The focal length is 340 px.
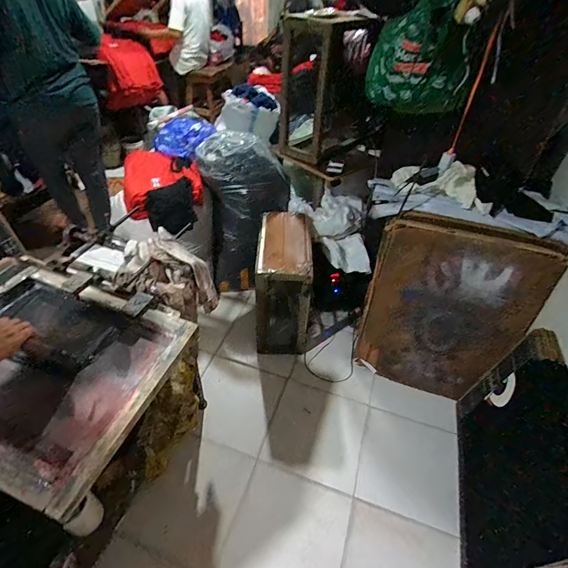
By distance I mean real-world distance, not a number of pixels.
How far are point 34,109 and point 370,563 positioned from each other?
2945 mm

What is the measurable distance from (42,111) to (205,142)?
46.28 inches

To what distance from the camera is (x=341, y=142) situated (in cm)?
201.7

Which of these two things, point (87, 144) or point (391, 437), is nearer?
point (391, 437)

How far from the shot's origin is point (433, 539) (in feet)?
4.165

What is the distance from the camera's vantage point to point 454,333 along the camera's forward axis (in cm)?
154.5

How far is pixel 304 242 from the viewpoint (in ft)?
5.274

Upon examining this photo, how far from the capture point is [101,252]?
1.168 meters

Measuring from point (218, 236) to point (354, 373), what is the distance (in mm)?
1076

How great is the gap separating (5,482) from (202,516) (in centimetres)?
82.2

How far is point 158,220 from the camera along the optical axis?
5.460 ft

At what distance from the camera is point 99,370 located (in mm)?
837

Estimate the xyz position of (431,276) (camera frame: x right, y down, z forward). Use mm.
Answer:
(625, -33, 1450)

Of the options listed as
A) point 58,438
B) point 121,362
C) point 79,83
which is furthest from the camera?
point 79,83

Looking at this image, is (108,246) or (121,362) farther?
(108,246)

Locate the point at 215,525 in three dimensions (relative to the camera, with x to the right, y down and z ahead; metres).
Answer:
(-0.250, 0.879, 1.247)

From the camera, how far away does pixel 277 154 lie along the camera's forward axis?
198.8 cm

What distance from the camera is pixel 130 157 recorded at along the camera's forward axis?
6.496 ft

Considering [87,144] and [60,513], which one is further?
[87,144]

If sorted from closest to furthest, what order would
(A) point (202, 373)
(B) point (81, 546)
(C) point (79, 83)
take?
(B) point (81, 546) → (A) point (202, 373) → (C) point (79, 83)

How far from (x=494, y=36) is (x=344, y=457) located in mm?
1562

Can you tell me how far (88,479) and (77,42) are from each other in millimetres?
2416

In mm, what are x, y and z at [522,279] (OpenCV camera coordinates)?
(901, -17, 1294)
